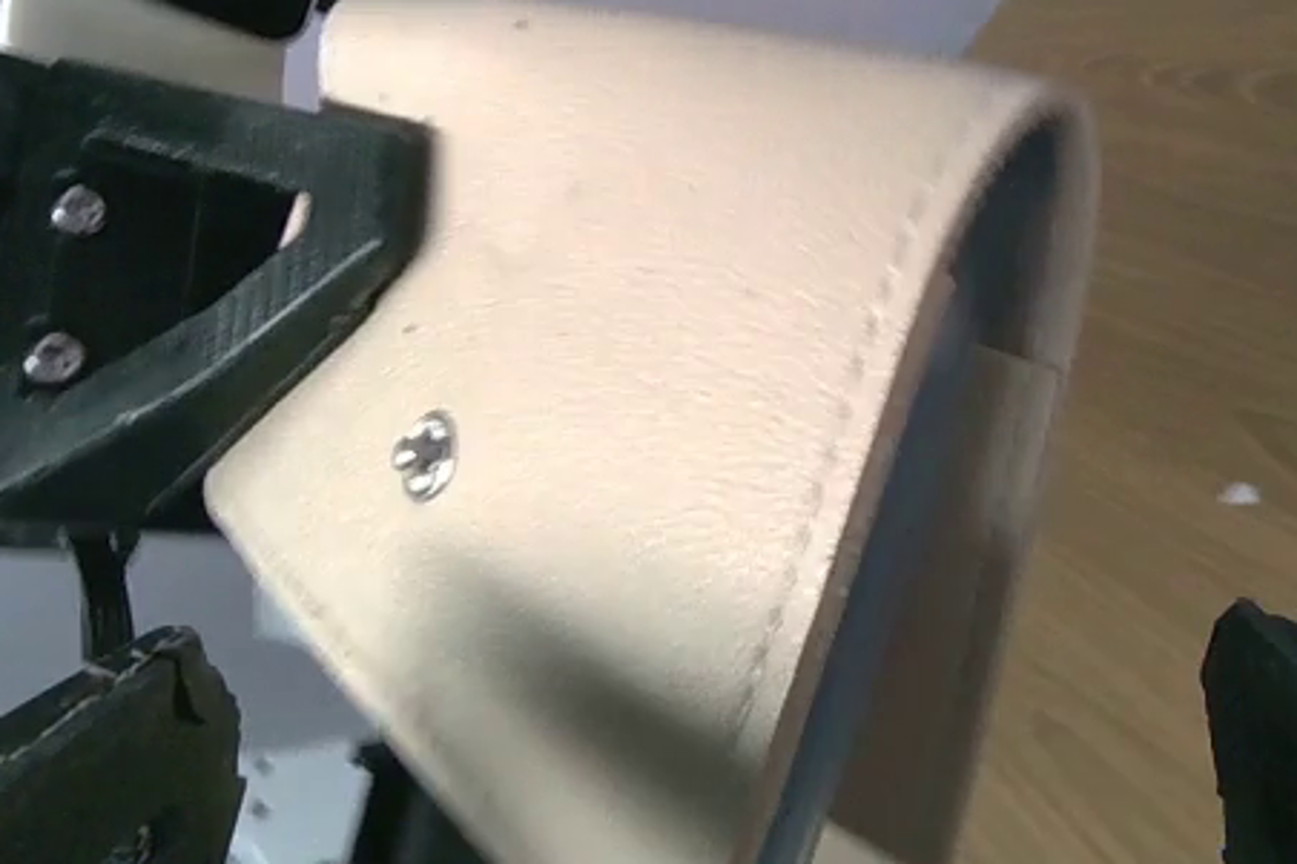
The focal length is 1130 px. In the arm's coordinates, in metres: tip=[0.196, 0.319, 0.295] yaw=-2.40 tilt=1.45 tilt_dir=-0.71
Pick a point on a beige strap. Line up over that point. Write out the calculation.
Beige strap: pixel (707, 242)
Going straight down, the gripper lands at: (721, 689)
Error right in the image: about 0.024 m
Error up in the image: about 0.017 m
Image right, in the arm's axes = (cos(yaw), sin(yaw)) = (cos(-2.40), sin(-2.40)) = (-0.737, -0.675)
Image up, in the arm's axes = (-sin(yaw), cos(yaw)) = (0.675, -0.737)
Move = error right * image right + error up * image up = 0.024 * (-0.737, -0.675) + 0.017 * (0.675, -0.737) = (-0.006, -0.029) m
New position = tip + move = (0.196, 0.319) + (-0.006, -0.029) = (0.190, 0.290) m
Distance to move = sqrt((-0.006)^2 + (-0.029)^2) = 0.030 m
Lined up to begin with (within 0.02 m)? 0.030 >= 0.02, so no
